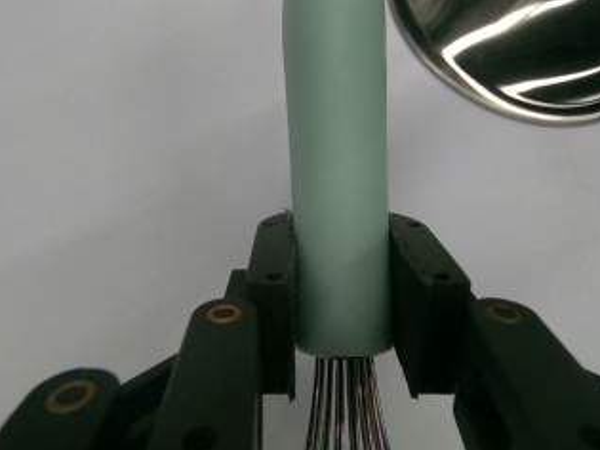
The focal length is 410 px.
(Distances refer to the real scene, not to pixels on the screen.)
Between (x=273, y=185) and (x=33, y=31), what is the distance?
0.418 feet

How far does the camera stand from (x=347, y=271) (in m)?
0.089

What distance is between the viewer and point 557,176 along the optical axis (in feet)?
0.615

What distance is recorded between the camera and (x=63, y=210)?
15.6cm

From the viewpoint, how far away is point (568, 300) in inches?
6.65

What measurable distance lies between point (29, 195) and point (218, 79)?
0.295 feet

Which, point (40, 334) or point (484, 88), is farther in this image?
point (484, 88)

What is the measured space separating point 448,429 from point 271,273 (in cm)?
11.0

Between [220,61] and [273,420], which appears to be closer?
[273,420]

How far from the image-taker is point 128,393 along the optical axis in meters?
0.064

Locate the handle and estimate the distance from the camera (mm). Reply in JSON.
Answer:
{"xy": [340, 187], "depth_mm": 87}

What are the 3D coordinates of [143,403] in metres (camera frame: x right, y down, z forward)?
(-0.025, 0.029, 0.067)

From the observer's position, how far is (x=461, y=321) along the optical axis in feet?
0.251

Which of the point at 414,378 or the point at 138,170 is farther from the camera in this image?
the point at 138,170

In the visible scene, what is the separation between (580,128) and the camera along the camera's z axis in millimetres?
197

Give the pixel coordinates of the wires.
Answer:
(343,405)

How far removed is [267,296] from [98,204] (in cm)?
11.1

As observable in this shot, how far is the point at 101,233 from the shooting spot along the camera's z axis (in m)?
0.155

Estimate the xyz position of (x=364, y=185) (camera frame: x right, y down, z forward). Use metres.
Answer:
(0.014, -0.008, 0.087)
